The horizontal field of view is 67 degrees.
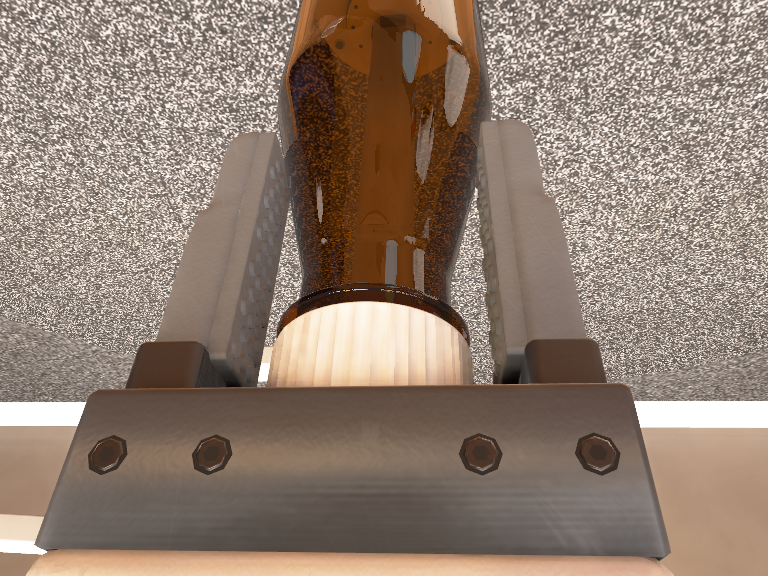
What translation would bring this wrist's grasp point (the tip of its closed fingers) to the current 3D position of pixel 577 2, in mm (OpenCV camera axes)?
(442, -622, 1193)

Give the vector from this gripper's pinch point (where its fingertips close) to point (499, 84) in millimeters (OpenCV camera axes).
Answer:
(299, -497, 1370)

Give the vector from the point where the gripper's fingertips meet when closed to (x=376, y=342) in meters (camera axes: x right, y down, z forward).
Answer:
(0.000, 0.037, -0.044)

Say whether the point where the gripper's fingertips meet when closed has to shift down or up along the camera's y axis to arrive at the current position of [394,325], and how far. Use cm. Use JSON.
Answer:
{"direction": "down", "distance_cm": 3.4}

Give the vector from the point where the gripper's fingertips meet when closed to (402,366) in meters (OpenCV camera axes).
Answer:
(0.003, 0.040, -0.046)

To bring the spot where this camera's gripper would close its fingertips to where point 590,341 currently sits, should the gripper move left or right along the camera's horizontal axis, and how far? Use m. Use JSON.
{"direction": "right", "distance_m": 0.031}

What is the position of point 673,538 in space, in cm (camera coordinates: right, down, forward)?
(140.8, 121.8, 281.8)

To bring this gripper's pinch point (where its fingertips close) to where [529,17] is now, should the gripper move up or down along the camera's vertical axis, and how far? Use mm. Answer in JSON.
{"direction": "up", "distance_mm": 603}

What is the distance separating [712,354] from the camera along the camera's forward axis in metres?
2.527

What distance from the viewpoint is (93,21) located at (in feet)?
4.593

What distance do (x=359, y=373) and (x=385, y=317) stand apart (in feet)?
0.033

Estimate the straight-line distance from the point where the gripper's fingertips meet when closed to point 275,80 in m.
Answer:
1.504

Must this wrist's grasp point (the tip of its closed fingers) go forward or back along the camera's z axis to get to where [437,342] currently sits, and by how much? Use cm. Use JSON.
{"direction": "back", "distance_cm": 4.1}

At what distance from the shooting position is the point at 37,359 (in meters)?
2.790

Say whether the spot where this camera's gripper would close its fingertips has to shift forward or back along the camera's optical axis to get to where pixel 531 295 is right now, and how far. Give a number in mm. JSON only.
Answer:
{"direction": "back", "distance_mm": 37}

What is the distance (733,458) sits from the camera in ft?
9.914

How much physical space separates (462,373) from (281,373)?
28 mm

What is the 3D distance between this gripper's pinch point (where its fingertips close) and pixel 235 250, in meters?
0.042

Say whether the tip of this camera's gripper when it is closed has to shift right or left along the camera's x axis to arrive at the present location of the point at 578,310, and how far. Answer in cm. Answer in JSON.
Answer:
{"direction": "right", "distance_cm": 3.1}
